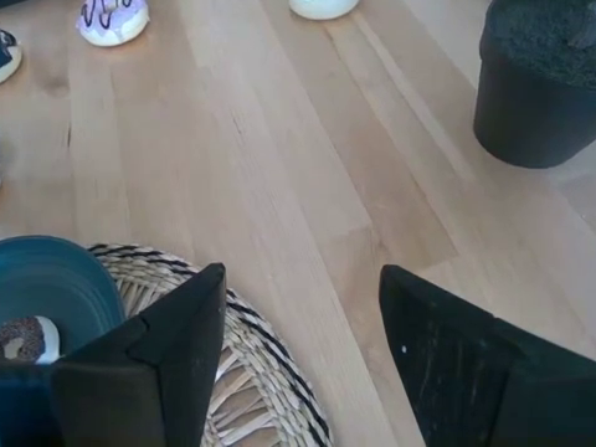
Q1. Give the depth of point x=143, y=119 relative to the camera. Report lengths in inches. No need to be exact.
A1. around 16in

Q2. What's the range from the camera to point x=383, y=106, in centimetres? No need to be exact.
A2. around 38cm

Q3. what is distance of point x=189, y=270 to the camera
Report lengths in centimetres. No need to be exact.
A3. around 31cm

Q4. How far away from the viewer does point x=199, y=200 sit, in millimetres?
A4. around 343mm

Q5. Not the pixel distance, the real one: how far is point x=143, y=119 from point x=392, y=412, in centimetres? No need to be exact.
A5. around 34cm

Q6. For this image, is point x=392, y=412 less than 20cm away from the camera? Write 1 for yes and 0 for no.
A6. 0

